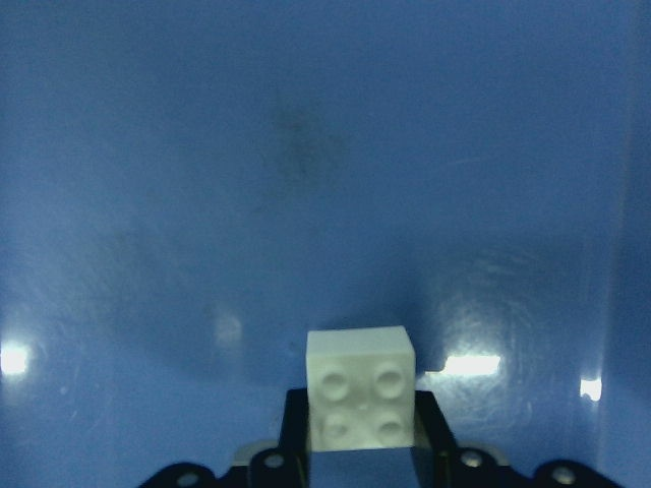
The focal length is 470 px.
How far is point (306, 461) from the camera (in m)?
0.13
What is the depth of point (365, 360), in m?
0.14
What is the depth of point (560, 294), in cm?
16.2
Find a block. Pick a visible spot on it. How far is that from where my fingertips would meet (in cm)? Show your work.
Where the fingertips would meet: at (364, 414), depth ≈ 16.0 cm
Block: at (360, 368), depth ≈ 14.4 cm
Ahead = object depth - fingertip depth = 14.4 - 16.0 = -1.6 cm
Right of the fingertips ≈ -0.3 cm
Down from the fingertips ≈ -2.0 cm
Distance = sqrt(ahead^2 + right^2 + down^2) = sqrt((-1.6)^2 + (-0.3)^2 + (-2.0)^2) = 2.6 cm
